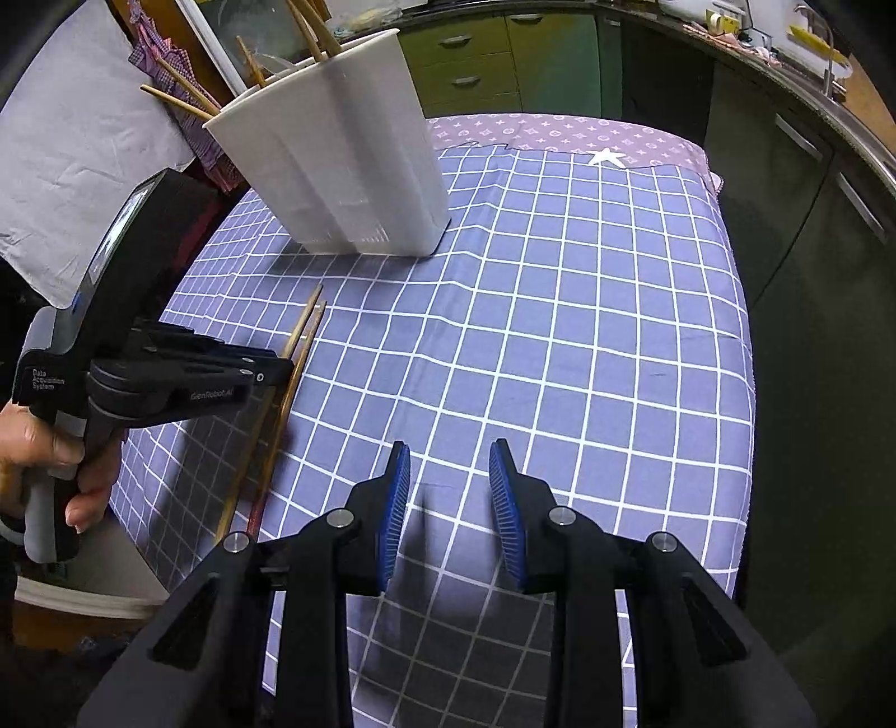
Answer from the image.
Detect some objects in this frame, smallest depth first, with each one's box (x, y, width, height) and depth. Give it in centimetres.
- blue checkered tablecloth: [113, 146, 641, 582]; 19.0 cm
- wooden chopstick: [247, 301, 79, 238]; 19.4 cm
- wooden chopstick: [216, 284, 107, 258]; 19.6 cm
- purple patterned cloth: [428, 113, 294, 81]; 25.7 cm

